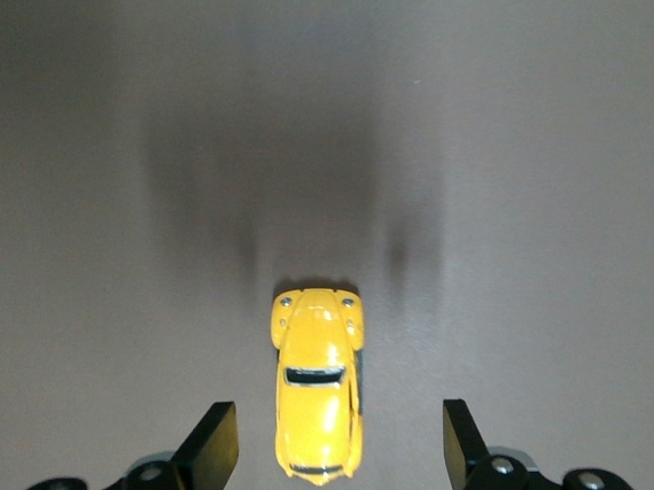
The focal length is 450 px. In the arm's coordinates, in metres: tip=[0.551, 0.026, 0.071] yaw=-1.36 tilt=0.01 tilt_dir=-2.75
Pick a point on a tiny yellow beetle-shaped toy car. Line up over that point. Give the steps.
Tiny yellow beetle-shaped toy car: pixel (316, 399)
Spot straight below the gripper: (344, 375)
Offset right in the image ≈ -0.012 m
Offset up in the image ≈ -0.011 m
Image right, in the arm's axes = (cos(yaw), sin(yaw)) = (cos(-1.36), sin(-1.36)) = (0.209, -0.978)
Image up, in the arm's axes = (-sin(yaw), cos(yaw)) = (0.978, 0.209)
Move = offset right × image right + offset up × image up = -0.012 × (0.209, -0.978) + (-0.011) × (0.978, 0.209) = (-0.013, 0.009) m
Target = tip + move = (0.551, 0.026) + (-0.013, 0.009) = (0.538, 0.035) m
Distance to move = √((-0.013)² + 0.009²) = 0.016 m
Lined up to begin with (within 0.02 m)? 0.016 < 0.02, so yes
